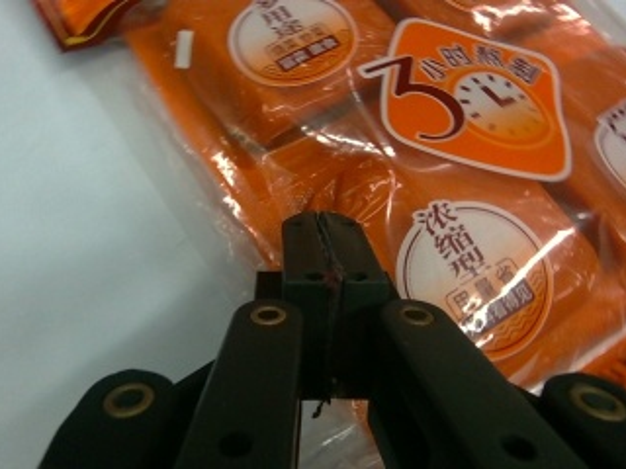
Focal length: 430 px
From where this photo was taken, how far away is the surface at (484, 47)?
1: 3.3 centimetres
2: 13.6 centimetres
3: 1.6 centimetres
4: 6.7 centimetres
2

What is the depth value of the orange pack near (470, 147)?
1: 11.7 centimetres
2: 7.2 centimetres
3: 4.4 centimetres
1

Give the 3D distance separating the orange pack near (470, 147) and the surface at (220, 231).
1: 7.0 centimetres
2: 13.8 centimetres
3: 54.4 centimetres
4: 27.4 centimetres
1

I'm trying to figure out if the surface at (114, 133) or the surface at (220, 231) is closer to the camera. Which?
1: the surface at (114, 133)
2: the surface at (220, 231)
2

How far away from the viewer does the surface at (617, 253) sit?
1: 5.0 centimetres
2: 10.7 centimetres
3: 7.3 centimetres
2

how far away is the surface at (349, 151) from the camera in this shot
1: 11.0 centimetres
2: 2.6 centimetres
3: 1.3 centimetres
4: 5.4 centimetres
1

